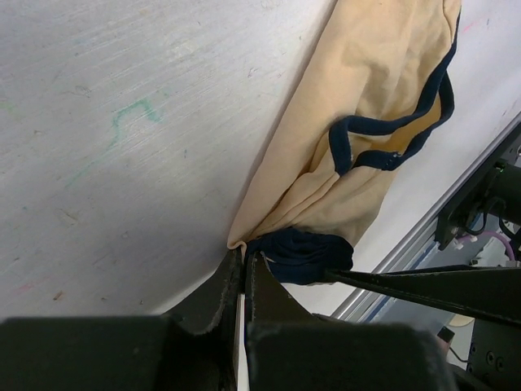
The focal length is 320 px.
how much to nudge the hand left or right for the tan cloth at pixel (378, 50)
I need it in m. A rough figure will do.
0.06 meters to the right or so.

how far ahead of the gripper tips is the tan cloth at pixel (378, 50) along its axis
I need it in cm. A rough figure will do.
6 centimeters or so.

